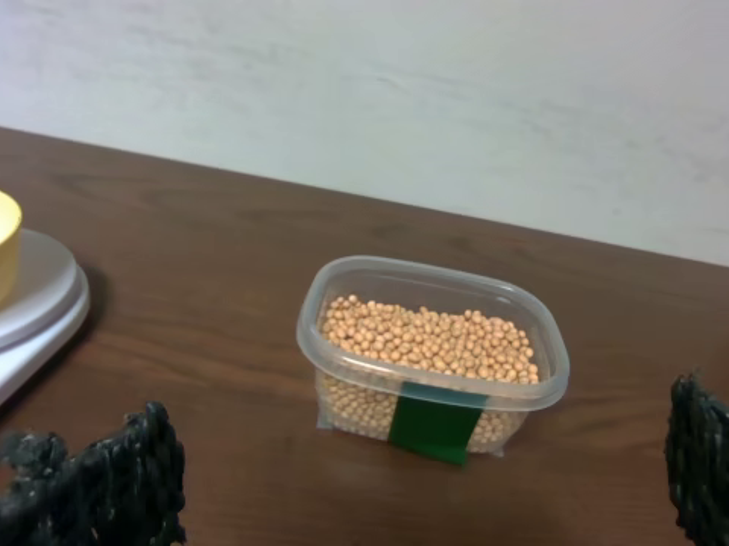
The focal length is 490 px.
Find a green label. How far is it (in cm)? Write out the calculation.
Location: (432, 429)
Edges: (397, 409), (473, 431)
Apparent size = √((473 − 397)² + (431 − 409)²) = 79 px
Real size ≈ 4.5 cm
Distance = focal length × real size / apparent size = 490 × 4.5 / 79 = 27.9 cm
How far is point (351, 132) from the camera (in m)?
0.59
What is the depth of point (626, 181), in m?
0.61
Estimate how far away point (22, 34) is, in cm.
53.1
